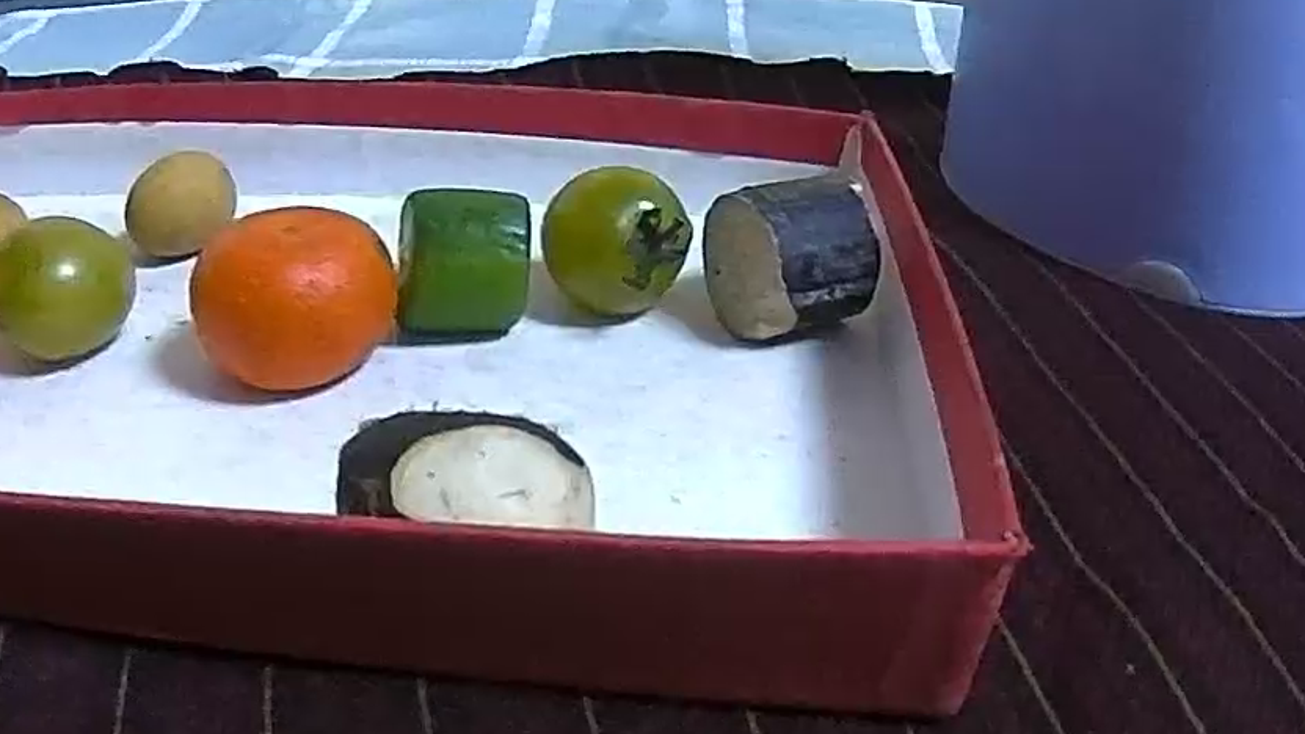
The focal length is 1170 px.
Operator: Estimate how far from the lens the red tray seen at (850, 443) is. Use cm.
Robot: roughly 22.6 cm
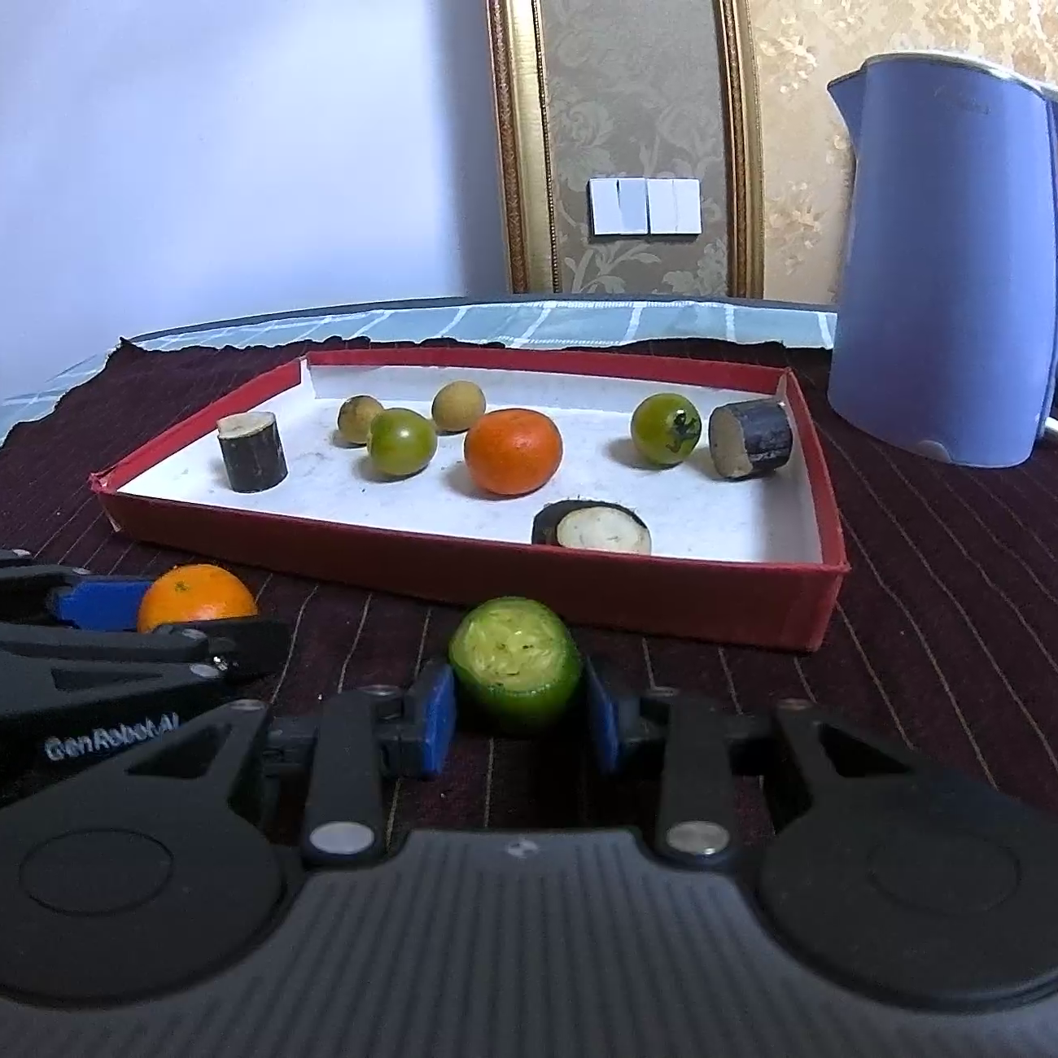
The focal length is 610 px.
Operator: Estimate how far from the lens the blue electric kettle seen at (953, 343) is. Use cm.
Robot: roughly 25.2 cm
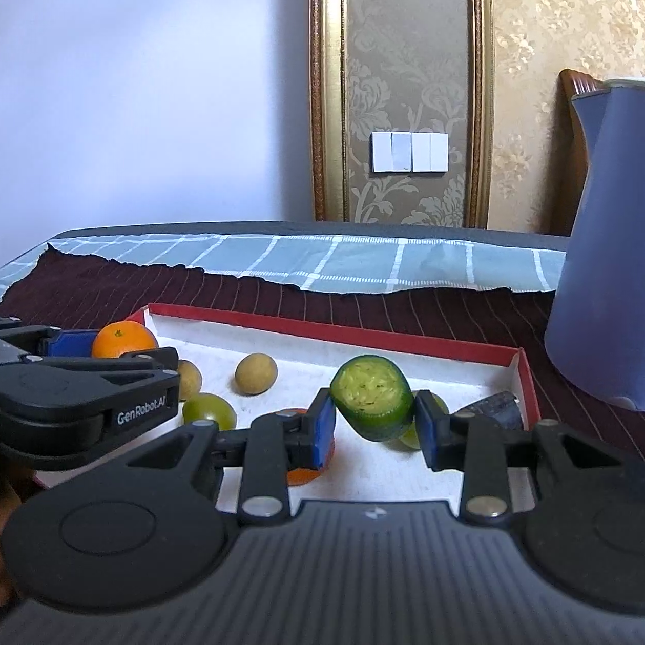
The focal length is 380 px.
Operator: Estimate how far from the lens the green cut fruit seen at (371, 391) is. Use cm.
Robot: roughly 13.3 cm
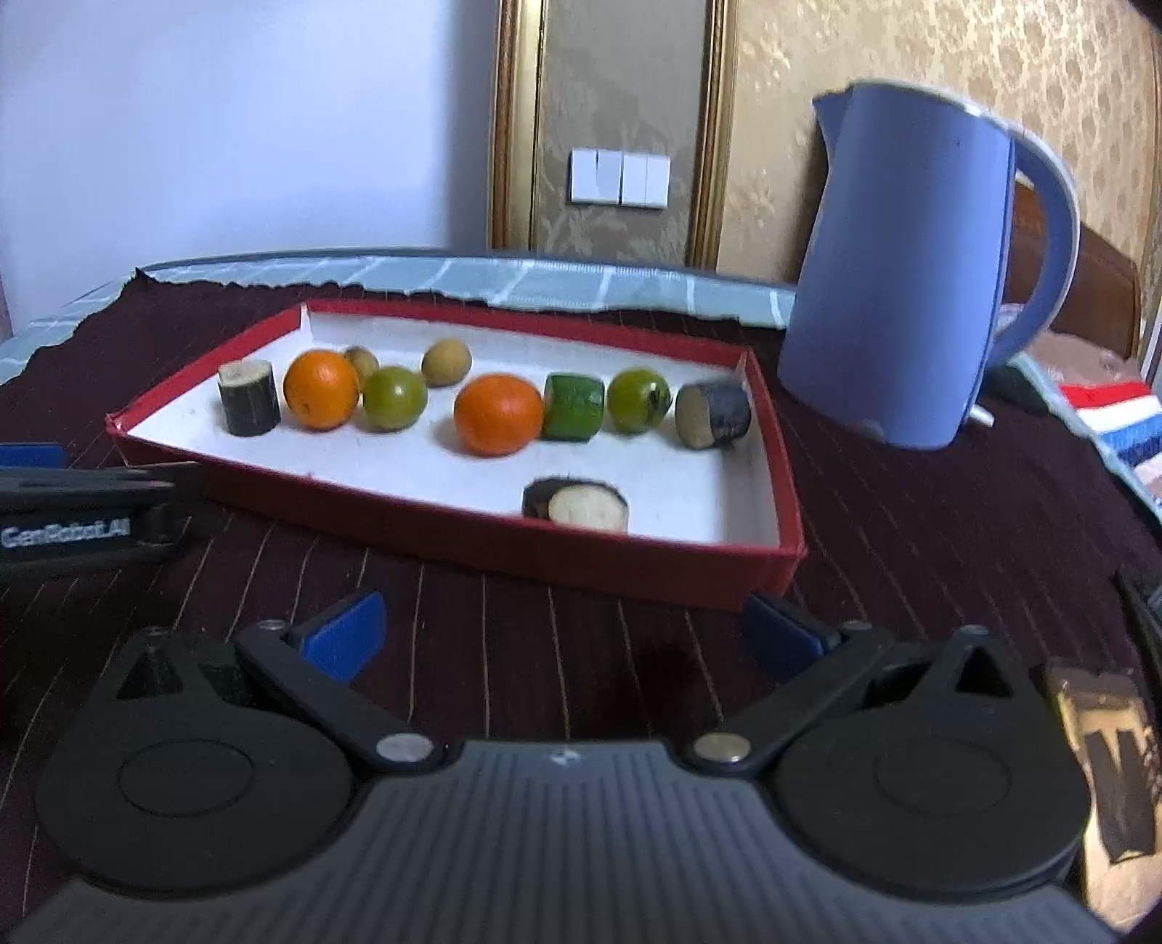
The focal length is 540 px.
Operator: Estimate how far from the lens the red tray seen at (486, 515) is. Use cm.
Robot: roughly 17.6 cm
